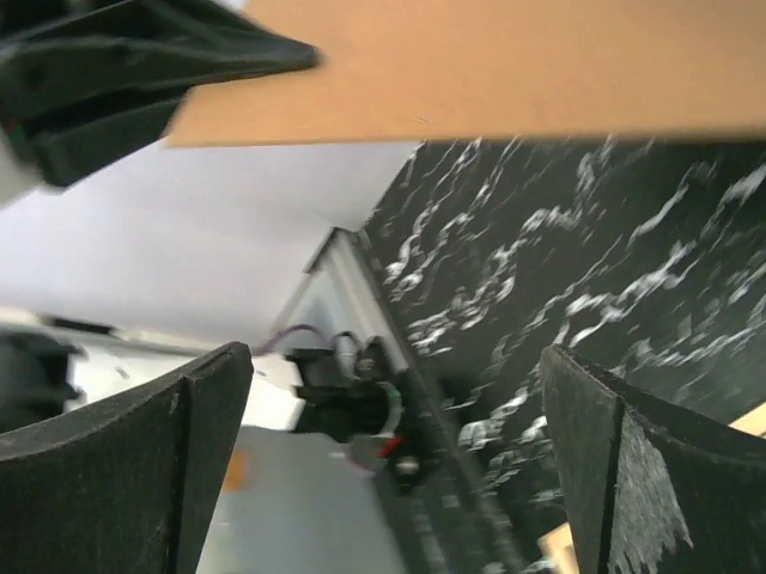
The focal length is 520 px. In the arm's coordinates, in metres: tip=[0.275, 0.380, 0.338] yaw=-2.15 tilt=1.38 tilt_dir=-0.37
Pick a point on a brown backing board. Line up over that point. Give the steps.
Brown backing board: at (442, 68)
Spot straight below the gripper: (748, 442)
Offset right in the image: about -0.004 m
Offset up in the image: about 0.138 m
Image right, in the arm's axes = (cos(yaw), sin(yaw)) = (cos(-2.15), sin(-2.15)) = (-0.547, -0.837)
Image up, in the arm's axes = (-sin(yaw), cos(yaw)) = (0.837, -0.547)
Move = offset right * image right + offset up * image up = -0.004 * (-0.547, -0.837) + 0.138 * (0.837, -0.547) = (0.118, -0.072) m
Target = tip + move = (0.275, 0.380) + (0.118, -0.072) = (0.393, 0.308) m
Distance to move = sqrt(0.118^2 + (-0.072)^2) = 0.138 m
Lined up before the move (within 0.02 m)? 0.138 >= 0.02, so no
